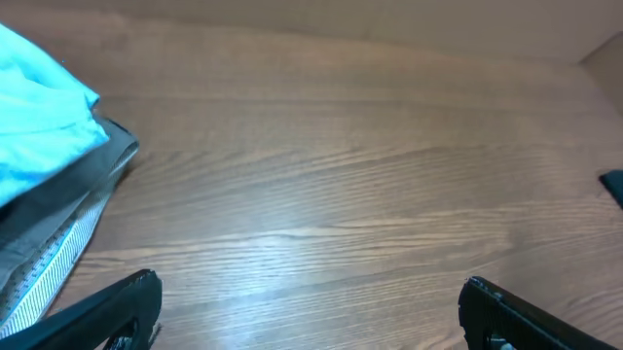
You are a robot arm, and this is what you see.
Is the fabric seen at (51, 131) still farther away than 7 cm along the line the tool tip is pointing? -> yes
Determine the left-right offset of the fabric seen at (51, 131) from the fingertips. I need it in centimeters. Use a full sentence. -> Seen from the wrist camera, the fabric seen at (51, 131) is offset from the fingertips by 19.6 cm to the left.
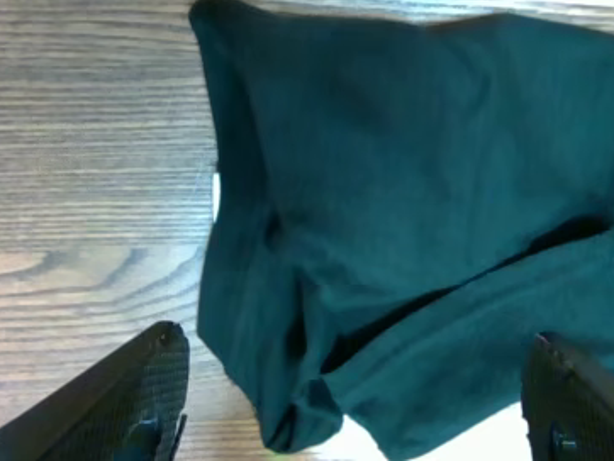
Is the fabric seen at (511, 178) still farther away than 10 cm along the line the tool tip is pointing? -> yes
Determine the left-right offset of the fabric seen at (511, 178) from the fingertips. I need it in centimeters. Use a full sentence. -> Seen from the wrist camera, the fabric seen at (511, 178) is offset from the fingertips by 7.0 cm to the right.
